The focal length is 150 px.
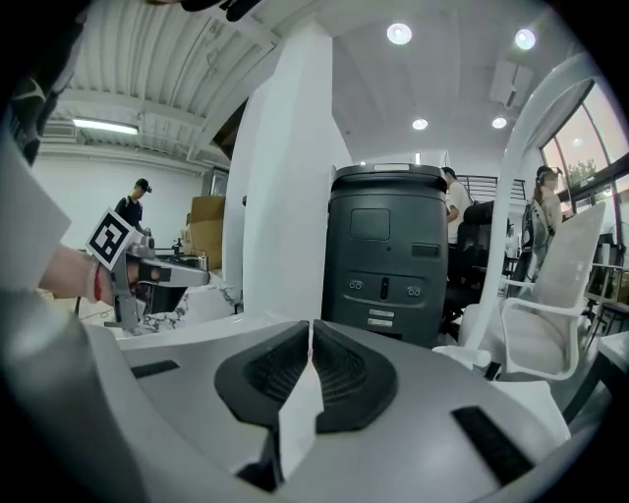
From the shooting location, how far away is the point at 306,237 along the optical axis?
0.497 meters

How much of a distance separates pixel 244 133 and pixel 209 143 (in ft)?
5.663

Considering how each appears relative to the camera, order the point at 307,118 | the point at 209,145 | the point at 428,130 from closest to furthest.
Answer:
the point at 307,118 < the point at 209,145 < the point at 428,130

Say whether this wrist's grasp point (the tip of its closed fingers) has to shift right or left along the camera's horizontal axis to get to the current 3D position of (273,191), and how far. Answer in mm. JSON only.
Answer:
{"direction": "left", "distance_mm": 114}

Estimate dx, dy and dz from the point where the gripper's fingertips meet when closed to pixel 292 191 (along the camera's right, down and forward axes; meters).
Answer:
(-0.059, -0.229, 0.319)

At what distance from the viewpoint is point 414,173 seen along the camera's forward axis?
454 mm

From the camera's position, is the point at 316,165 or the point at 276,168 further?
the point at 316,165

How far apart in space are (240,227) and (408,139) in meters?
5.926

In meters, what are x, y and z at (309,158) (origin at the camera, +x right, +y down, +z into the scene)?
(-0.019, -0.320, 0.472)

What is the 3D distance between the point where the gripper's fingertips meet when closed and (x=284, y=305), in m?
0.359

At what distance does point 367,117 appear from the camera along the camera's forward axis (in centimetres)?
338.1

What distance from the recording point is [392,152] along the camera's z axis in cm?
439.4

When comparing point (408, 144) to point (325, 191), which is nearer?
point (325, 191)

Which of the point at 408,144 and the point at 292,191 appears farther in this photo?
the point at 408,144

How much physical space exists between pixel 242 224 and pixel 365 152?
5.258 metres

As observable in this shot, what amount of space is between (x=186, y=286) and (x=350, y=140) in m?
5.662

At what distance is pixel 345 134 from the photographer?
401.2 centimetres

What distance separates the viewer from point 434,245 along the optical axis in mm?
481

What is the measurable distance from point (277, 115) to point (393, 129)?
5.401 meters

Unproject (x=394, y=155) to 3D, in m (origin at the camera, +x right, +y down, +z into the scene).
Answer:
(2.878, -3.374, 4.403)

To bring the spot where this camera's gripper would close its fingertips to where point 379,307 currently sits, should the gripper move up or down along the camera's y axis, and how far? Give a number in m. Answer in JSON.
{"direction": "down", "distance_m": 0.182}

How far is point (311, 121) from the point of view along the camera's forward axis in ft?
1.503

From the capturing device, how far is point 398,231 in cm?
52.9

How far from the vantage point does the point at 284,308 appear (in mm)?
436

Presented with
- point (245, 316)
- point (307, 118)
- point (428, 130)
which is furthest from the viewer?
point (428, 130)

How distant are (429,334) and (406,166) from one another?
68.5 cm

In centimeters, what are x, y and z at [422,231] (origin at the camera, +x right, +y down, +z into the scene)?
(41.7, -7.1, 49.7)
